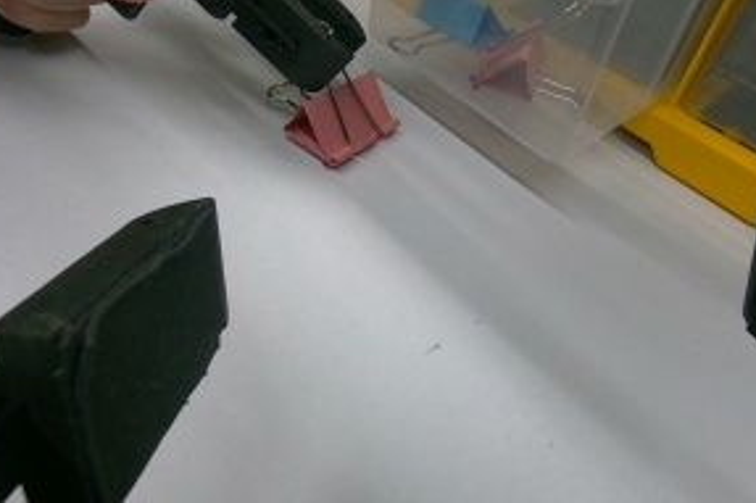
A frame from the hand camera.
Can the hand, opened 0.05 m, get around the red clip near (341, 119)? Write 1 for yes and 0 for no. 1
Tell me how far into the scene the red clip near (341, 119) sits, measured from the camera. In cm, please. 22.8 cm
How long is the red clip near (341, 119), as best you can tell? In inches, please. 1.5 in
